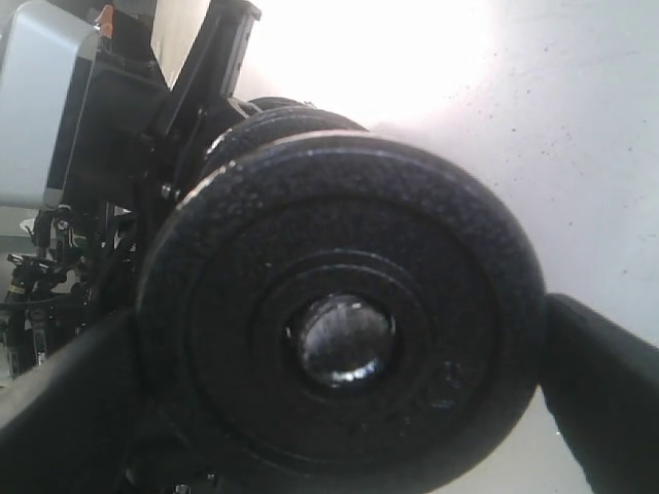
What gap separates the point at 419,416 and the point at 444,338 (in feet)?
0.053

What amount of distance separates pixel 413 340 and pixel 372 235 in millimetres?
21

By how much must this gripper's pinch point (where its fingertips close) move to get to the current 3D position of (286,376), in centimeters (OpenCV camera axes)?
(-0.7, -0.5, -3.0)

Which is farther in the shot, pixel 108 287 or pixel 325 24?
pixel 108 287

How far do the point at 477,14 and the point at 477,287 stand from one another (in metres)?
0.208

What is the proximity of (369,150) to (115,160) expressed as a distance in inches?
7.46

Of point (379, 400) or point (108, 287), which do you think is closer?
point (379, 400)

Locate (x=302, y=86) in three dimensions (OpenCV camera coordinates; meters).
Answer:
(-0.024, -0.127, 0.467)

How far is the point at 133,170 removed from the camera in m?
0.240

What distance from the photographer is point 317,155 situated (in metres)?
0.083

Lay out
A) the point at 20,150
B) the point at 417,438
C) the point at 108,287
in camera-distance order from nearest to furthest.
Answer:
the point at 417,438 → the point at 20,150 → the point at 108,287

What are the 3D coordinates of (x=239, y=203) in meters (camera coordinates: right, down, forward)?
(-0.015, -0.004, 0.084)

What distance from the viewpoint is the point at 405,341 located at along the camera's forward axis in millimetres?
90

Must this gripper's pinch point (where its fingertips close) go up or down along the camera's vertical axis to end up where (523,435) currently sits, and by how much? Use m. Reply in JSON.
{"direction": "down", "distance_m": 0.046}

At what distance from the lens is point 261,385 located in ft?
0.299

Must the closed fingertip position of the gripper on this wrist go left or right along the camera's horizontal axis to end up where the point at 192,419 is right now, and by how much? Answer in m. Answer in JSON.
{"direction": "left", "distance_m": 0.024}

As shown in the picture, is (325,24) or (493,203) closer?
(493,203)

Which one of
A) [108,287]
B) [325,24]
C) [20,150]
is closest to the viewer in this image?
[20,150]

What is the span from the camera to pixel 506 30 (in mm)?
234

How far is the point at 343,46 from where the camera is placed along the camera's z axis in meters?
0.400

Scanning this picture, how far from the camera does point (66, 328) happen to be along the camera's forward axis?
1581 mm

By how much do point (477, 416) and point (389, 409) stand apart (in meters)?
0.023

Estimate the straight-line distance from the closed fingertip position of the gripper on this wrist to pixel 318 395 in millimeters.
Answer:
32

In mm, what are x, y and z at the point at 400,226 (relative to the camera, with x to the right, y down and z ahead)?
(12, 0, 86)

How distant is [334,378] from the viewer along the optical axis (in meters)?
0.089

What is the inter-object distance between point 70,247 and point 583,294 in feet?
6.990

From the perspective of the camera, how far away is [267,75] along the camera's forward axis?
1.892ft
